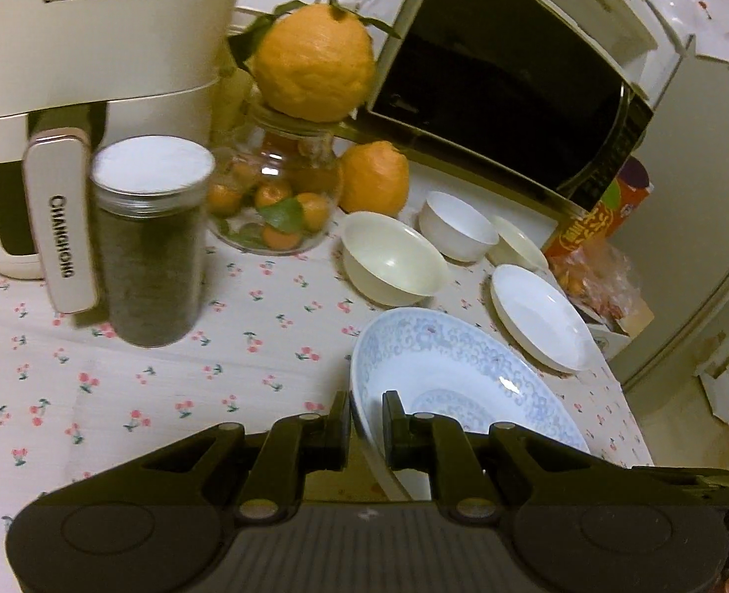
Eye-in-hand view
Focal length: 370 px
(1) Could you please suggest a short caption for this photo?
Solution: Robot gripper at a kitchen table
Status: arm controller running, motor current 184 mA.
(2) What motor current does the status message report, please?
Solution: 184 mA
(3) The spot at 87,424 — depth?
Solution: Roughly 16.2 cm.
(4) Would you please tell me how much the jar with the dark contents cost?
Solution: Sorry, the photo can't show its price.
(5) Along the viewing direction, how far away is the blue-patterned plate at 448,375?
Solution: Roughly 22.4 cm.
(6) how far past the white lid at 153,165 is the big orange fruit at 316,63, depth-wise
Solution: Roughly 5.3 cm.
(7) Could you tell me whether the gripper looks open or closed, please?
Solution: Slightly open, around the plate's rim
